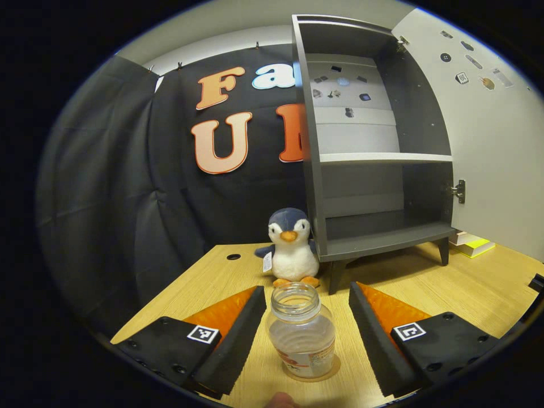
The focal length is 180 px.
**Find how much deeper pixel column 259, row 193 is than the penguin toy @ column 293, row 243 in this image.
Options: 383 mm | 1360 mm | 721 mm | 2563 mm**
383 mm

**Estimate the distance between the camera and pixel column 400, row 170.
Options: 501 mm | 252 mm | 127 mm | 64 mm**
501 mm

**Measure the penguin toy @ column 293, row 243 to pixel column 453, row 183, straight line.
Options: 123 mm | 228 mm | 425 mm**
425 mm

**distance from pixel column 400, row 170 to pixel column 279, row 120?
Options: 154 mm | 292 mm | 553 mm**
553 mm

**Find the depth of pixel column 156, row 185.
Options: 802 mm | 3804 mm | 1746 mm**
802 mm

**Is pixel column 277, row 117 farther from the camera than pixel column 190, row 212?
Options: Yes | No**
No

**I'm trying to tell which is farther from the camera, pixel column 453, row 183 or pixel column 279, row 120.
Options: pixel column 453, row 183 | pixel column 279, row 120**
pixel column 279, row 120

